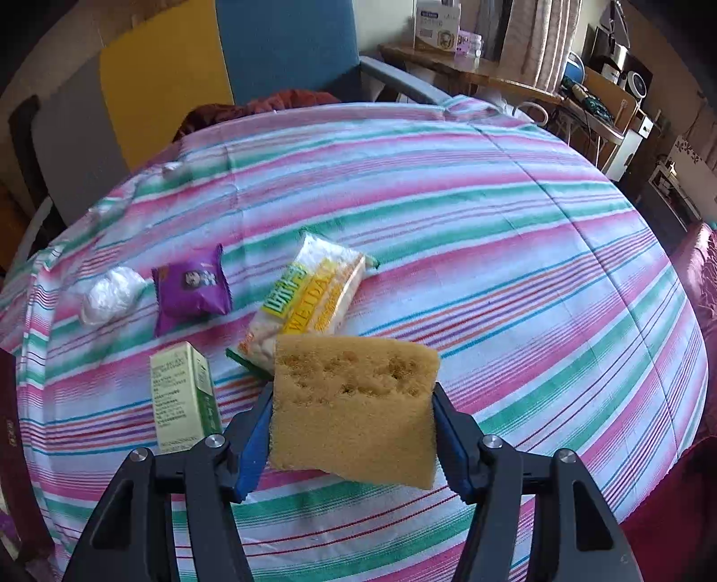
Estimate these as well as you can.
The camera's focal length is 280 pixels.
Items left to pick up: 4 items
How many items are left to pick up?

4 items

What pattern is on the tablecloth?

Multicolored stripes

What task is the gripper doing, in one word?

Grasping

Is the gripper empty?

No, it is holding a sponge-like block.

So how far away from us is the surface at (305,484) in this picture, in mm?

Approx. 126 millimeters

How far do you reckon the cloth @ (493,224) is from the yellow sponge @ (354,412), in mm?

Approx. 203 millimeters

